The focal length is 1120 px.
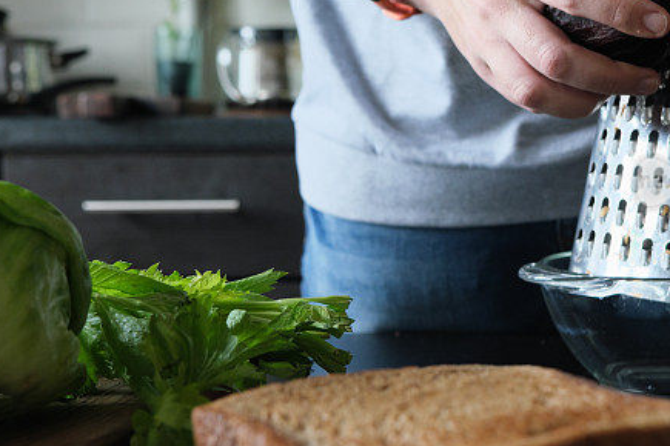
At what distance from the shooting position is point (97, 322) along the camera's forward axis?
2.09 feet

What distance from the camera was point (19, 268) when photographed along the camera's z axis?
1.77 feet

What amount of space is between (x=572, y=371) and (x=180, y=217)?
3.74 feet

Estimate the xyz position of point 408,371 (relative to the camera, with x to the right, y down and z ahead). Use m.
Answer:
(0.03, 0.07, 0.50)

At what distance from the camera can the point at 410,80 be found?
3.45 ft

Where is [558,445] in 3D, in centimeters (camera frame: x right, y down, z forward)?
(7, 7, 36)

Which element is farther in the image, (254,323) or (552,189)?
(552,189)

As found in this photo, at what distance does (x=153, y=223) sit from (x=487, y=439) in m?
1.47

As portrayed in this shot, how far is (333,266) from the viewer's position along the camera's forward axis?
1111mm

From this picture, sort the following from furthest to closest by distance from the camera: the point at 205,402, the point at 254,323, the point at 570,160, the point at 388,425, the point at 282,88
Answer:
1. the point at 282,88
2. the point at 570,160
3. the point at 254,323
4. the point at 205,402
5. the point at 388,425

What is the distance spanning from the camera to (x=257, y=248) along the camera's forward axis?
1794 millimetres

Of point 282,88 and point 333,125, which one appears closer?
point 333,125

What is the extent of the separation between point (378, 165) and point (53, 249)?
0.55 metres

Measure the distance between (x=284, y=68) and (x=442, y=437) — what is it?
1836mm

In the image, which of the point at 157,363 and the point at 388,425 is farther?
the point at 157,363

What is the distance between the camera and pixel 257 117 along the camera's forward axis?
1.81 metres

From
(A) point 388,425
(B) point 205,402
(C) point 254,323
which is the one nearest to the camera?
(A) point 388,425

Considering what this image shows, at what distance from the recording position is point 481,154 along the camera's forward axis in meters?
1.03

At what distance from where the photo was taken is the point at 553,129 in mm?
1018

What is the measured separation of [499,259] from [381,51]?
0.75 ft

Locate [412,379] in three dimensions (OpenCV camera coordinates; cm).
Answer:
(3, 7, 49)

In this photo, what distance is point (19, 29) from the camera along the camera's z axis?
8.28ft

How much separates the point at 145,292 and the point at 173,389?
0.15 metres
